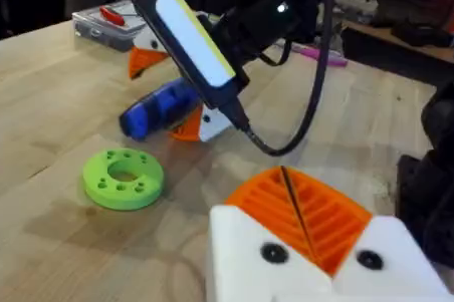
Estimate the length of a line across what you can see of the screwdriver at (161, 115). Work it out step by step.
Real span ≈ 5.1 cm
Opposite edges: (149, 94), (168, 127)
Span in the image = sqrt((168 - 149)^2 + (127 - 94)^2) = 38 px
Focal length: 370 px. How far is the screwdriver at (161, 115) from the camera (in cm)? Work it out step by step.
Depth = focal length * real span / span in the image = 370 * 5.1 / 38 = 49.7 cm
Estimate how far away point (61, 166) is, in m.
0.424
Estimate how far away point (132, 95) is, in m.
0.582
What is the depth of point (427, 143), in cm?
60.9
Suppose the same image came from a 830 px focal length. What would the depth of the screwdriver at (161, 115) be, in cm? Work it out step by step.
Depth = focal length * real span / span in the image = 830 * 5.1 / 38 = 111.4 cm
